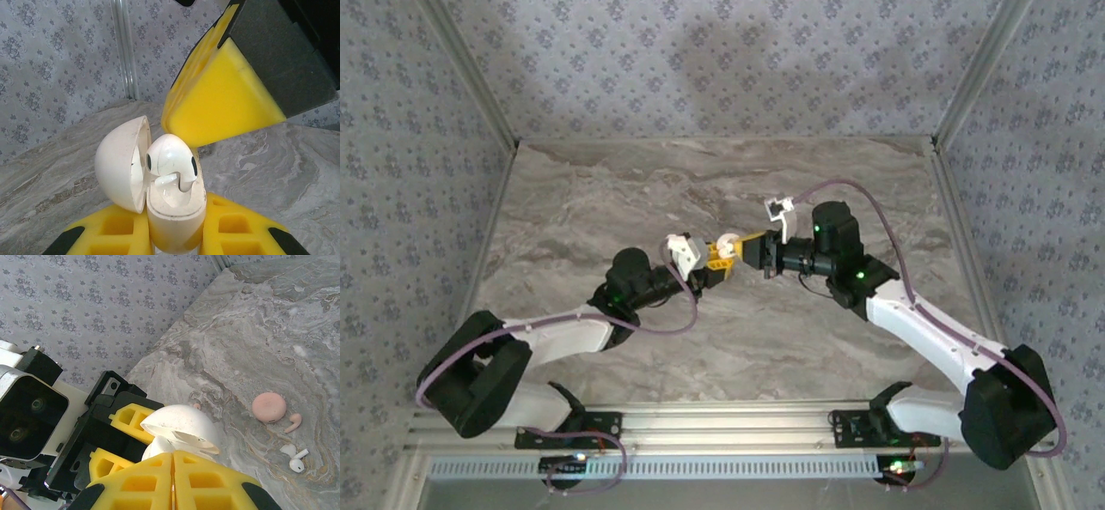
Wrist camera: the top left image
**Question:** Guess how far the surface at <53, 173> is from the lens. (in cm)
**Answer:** 43.0 centimetres

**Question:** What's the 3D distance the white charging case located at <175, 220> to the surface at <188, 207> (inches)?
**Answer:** 0.2 inches

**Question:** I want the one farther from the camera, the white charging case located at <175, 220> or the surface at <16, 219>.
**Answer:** the surface at <16, 219>

